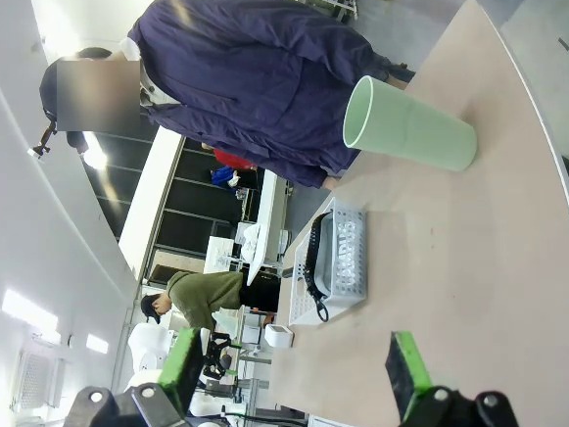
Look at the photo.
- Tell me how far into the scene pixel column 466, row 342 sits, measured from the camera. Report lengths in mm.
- 347 millimetres
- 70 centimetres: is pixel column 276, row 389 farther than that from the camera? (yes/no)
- yes
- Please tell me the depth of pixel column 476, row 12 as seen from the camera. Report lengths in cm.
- 39.9 centimetres
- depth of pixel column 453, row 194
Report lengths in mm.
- 429 millimetres
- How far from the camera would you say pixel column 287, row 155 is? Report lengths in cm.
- 87.9 centimetres
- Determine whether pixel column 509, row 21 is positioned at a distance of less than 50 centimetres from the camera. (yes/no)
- no
